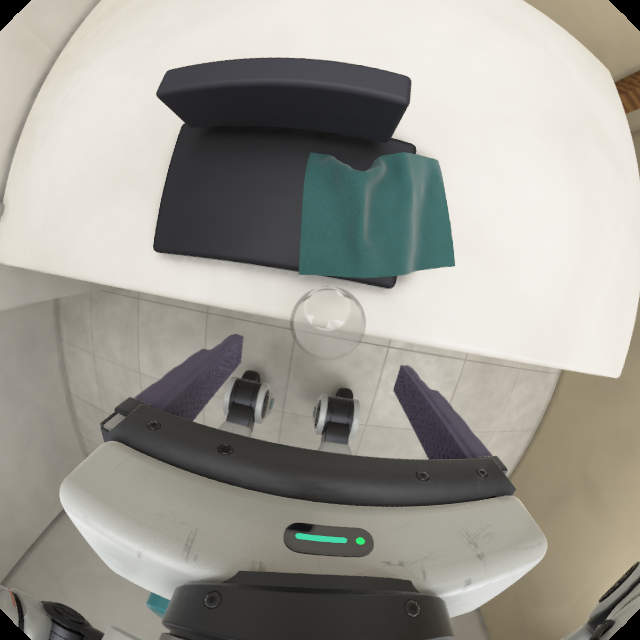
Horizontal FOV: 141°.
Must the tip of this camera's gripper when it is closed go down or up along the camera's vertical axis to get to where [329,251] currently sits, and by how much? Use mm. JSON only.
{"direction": "up", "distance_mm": 108}

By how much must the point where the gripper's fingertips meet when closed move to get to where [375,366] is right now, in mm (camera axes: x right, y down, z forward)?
(240, 165, 891)

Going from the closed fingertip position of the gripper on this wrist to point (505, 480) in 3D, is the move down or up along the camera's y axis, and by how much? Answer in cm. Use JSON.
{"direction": "down", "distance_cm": 1.8}

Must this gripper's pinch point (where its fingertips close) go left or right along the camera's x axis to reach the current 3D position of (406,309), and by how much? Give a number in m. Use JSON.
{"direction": "right", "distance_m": 0.103}

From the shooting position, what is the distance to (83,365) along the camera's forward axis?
114.6 cm

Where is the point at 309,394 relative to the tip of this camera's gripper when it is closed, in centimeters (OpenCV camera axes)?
(-4.7, 29.7, 92.3)

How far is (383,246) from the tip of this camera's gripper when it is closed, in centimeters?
14.5

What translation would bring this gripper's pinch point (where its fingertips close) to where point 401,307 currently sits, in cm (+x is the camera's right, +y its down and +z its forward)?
(9.7, -5.1, 9.4)

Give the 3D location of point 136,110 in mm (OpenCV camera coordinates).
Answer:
(-292, -334, 242)

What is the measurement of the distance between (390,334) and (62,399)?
2.18 metres

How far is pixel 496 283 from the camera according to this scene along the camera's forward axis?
29.0 cm

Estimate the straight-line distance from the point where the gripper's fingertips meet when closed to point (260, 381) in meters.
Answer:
0.98

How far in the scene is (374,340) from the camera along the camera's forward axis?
3.519 ft

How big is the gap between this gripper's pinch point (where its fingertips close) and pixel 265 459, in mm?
142

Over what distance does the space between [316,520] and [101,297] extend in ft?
5.14

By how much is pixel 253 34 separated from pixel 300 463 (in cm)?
51.6

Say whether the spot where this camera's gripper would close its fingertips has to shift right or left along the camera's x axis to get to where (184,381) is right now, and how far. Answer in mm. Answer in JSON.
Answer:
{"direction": "left", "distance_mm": 66}

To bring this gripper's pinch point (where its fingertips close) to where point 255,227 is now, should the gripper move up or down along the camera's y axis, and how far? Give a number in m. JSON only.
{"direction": "up", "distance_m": 0.136}

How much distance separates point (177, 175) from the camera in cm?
24.9

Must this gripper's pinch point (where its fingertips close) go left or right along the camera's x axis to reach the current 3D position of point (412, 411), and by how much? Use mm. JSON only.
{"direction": "right", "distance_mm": 62}
